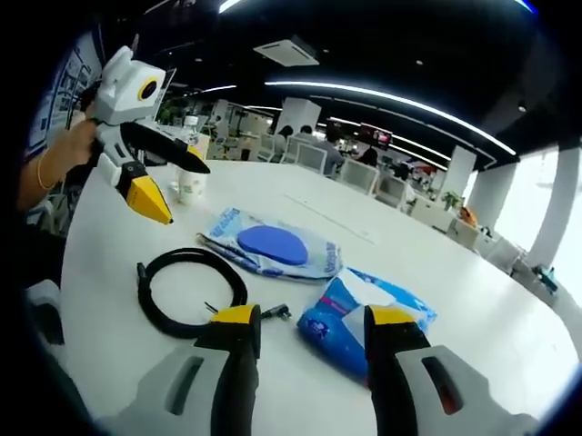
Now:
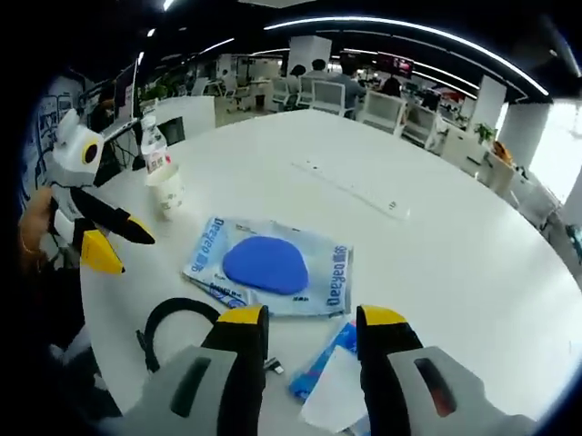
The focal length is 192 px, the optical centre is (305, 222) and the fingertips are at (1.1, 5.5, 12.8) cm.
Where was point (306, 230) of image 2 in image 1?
[306, 229]
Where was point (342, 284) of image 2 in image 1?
[335, 259]
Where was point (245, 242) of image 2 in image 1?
[256, 227]
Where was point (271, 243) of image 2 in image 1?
[278, 232]
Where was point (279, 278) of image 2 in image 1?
[285, 253]
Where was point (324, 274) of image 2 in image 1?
[320, 256]
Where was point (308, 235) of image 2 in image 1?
[308, 232]
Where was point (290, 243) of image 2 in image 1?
[294, 234]
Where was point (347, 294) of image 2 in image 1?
[340, 265]
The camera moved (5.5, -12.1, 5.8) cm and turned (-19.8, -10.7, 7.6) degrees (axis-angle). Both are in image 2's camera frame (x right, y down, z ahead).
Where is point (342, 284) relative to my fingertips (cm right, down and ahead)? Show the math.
In image 1: (335, 259)
Lens distortion: small
With the camera's turn undone = (335, 259) rotated by (19.8, 10.7, -7.6) degrees = (374, 185)
Parallax in y = 185 - 284 = -99 px
Pixels from centre = 185 - 222 = -37 px
Depth = (focal length · move down - pixels from centre · move ahead) / parallax = (192 · (-12.1) - (-37) · 5.8) / (-99) = (-2323.2 - (-214.6)) / (-99) = -2108.6 / (-99) = 21.3 cm
Right of the camera ≈ 4.2 cm
Down from the camera ≈ 7.3 cm
Offset = (right, down, depth) - fingertips = (4.2, 7.3, 21.3) - (1.1, 5.5, 12.8) = (3.1, 1.8, 8.5) cm
Would closing now pinch that exact spot? no
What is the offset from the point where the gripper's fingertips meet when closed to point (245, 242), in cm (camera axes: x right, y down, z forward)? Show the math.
In image 1: (256, 227)
Lens distortion: small
With the camera's turn undone = (256, 227) rotated by (19.8, 10.7, -7.6) degrees = (288, 164)
Parallax in y = 164 - 242 = -78 px
Pixels from centre = 164 - 222 = -58 px
Depth = (focal length · move down - pixels from centre · move ahead) / parallax = (192 · (-12.1) - (-58) · 5.8) / (-78) = (-2323.2 - (-336.4)) / (-78) = -1986.8 / (-78) = 25.5 cm
Right of the camera ≈ -8.3 cm
Down from the camera ≈ 2.8 cm
Offset = (right, down, depth) - fingertips = (-8.3, 2.8, 25.5) - (1.1, 5.5, 12.8) = (-9.4, -2.7, 12.7) cm
Would closing now pinch that exact spot? no
